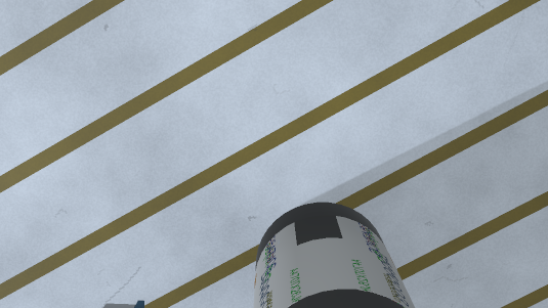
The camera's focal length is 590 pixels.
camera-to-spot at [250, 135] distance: 8.9 in
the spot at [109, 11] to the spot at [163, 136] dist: 1.9 in
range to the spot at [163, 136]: 8.9 in
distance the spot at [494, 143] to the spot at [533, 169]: 0.7 in
